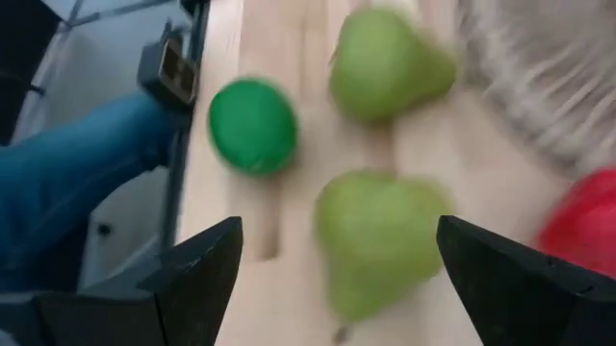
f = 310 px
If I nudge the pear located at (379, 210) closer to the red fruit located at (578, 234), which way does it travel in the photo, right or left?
right
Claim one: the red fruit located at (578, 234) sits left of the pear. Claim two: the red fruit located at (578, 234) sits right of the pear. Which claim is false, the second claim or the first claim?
the first claim
